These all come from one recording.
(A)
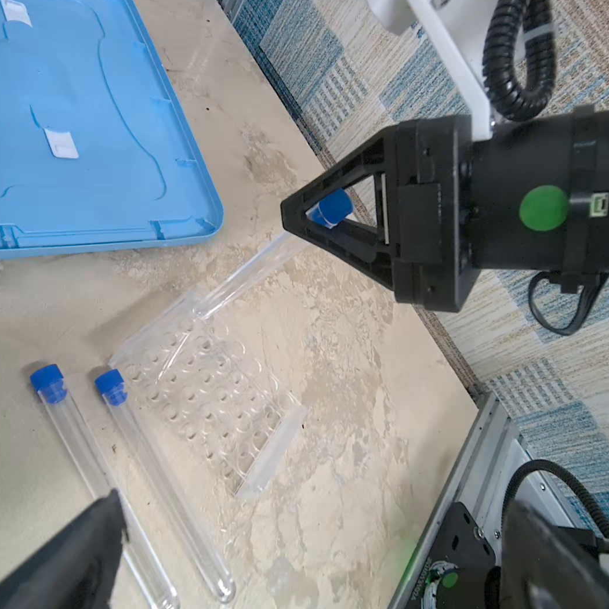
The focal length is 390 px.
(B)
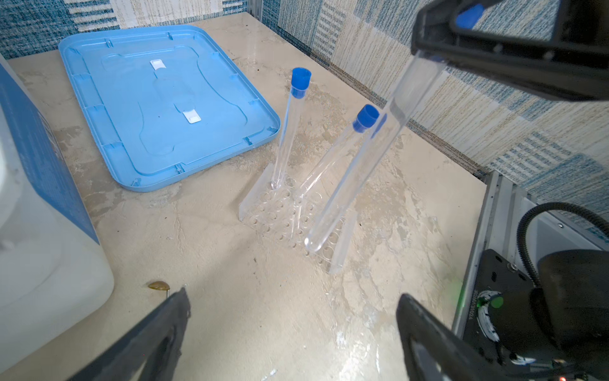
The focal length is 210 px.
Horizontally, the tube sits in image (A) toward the left.
